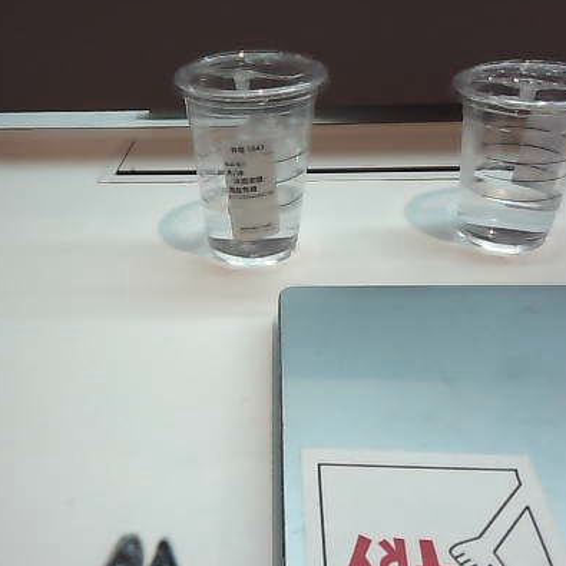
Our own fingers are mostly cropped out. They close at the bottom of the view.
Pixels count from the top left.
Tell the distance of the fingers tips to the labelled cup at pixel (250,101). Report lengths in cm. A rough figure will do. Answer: 32cm
